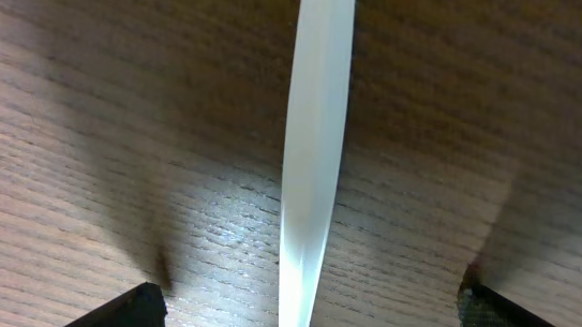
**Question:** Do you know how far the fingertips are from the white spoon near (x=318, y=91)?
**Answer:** about 0.059 m

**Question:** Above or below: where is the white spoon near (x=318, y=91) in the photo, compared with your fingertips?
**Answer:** above

